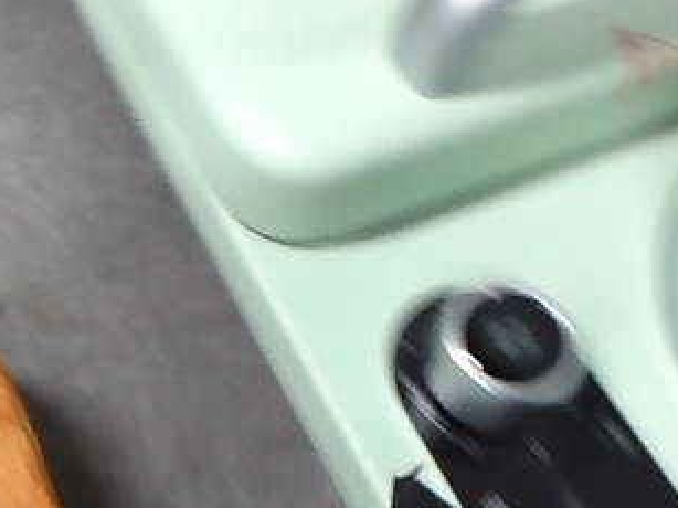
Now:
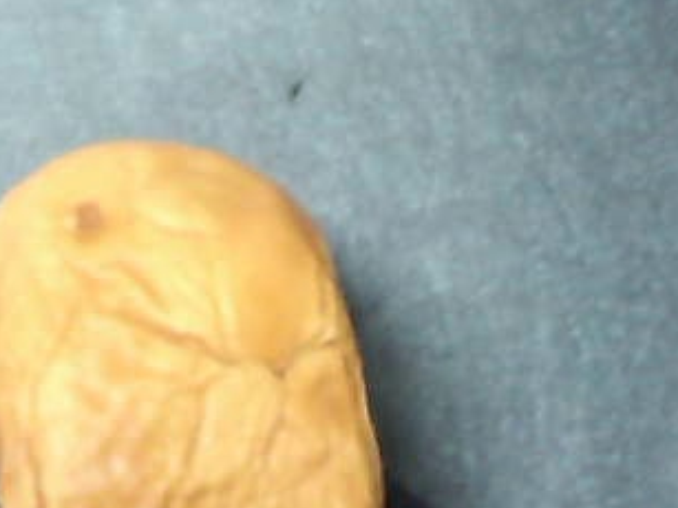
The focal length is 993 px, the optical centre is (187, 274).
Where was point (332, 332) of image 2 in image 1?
[2, 390]
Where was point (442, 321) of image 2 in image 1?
[90, 407]
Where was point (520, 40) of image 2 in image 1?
[109, 264]
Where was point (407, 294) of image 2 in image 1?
[70, 398]
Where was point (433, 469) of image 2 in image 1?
[96, 480]
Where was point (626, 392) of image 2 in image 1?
[187, 421]
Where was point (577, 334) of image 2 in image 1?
[159, 399]
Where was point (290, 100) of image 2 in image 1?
out of view
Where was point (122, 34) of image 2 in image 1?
out of view
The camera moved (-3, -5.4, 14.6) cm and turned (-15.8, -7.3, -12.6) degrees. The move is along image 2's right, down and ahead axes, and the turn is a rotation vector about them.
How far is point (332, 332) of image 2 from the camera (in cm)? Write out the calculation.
Match in image 1: (2, 390)
Lens distortion: small
Corrected for the turn = (2, 390) rotated by (15.8, 7.3, 12.6) degrees = (139, 87)
Disparity in y = 87 − 332 = -245 px
Pixels from centre = 87 − 274 = -187 px
Depth = (focal length × move down − pixels from centre × move ahead) / disparity = (993 × (-5.4) − (-187) × 14.6) / (-245) = (-5362.2 − (-2730.2)) / (-245) = -2632 / (-245) = 10.7 cm
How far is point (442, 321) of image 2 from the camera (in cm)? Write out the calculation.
Match in image 1: (90, 407)
Lens distortion: small
Corrected for the turn = (90, 407) rotated by (15.8, 7.3, 12.6) degrees = (220, 123)
Disparity in x = 220 − 442 = -222 px
Pixels from centre = 220 − 187 = 33 px
Depth = (focal length × move right − pixels from centre × move ahead) / disparity = (993 × (-3) − 33 × 14.6) / (-222) = (-2979 − 481.8) / (-222) = -3460.8 / (-222) = 15.6 cm
